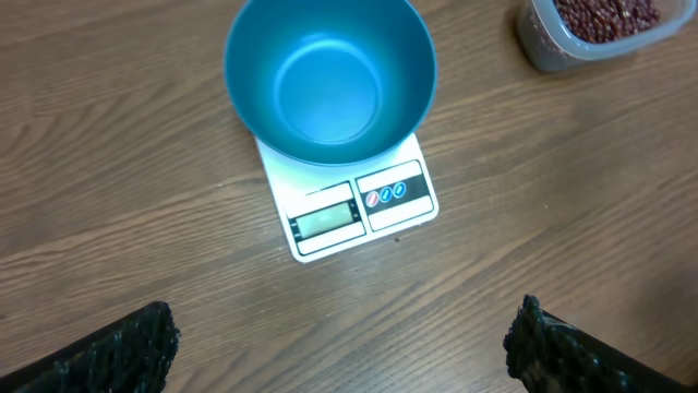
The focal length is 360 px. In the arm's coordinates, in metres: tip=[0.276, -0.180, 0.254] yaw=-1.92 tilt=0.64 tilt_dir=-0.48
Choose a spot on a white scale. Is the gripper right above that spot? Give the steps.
White scale: at (345, 205)
Spot straight below the gripper: (322, 277)
Error right in the picture ≈ 0.021 m
Error up in the picture ≈ 0.069 m
Picture right, in the arm's axes = (cos(yaw), sin(yaw)) = (cos(-1.92), sin(-1.92)) = (-0.342, -0.940)
Picture up, in the arm's axes = (-sin(yaw), cos(yaw)) = (0.940, -0.342)
Move = error right × picture right + error up × picture up = 0.021 × (-0.342, -0.940) + 0.069 × (0.940, -0.342) = (0.058, -0.043) m
Goal = tip + move = (0.276, -0.180) + (0.058, -0.043) = (0.334, -0.223) m
Distance to move = √(0.058² + (-0.043)²) = 0.072 m
Lined up (within 0.02 m)? 0.072 ≥ 0.02, so no
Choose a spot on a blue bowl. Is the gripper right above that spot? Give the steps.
Blue bowl: at (331, 71)
Spot straight below the gripper: (322, 277)
Error right in the picture ≈ 0.003 m
Error up in the picture ≈ 0.196 m
Picture right, in the arm's axes = (cos(yaw), sin(yaw)) = (cos(-1.92), sin(-1.92)) = (-0.342, -0.940)
Picture up, in the arm's axes = (-sin(yaw), cos(yaw)) = (0.940, -0.342)
Move = error right × picture right + error up × picture up = 0.003 × (-0.342, -0.940) + 0.196 × (0.940, -0.342) = (0.183, -0.070) m
Goal = tip + move = (0.276, -0.180) + (0.183, -0.070) = (0.459, -0.250) m
Distance to move = √(0.183² + (-0.070)²) = 0.196 m
Lined up (within 0.02 m)? 0.196 ≥ 0.02, so no
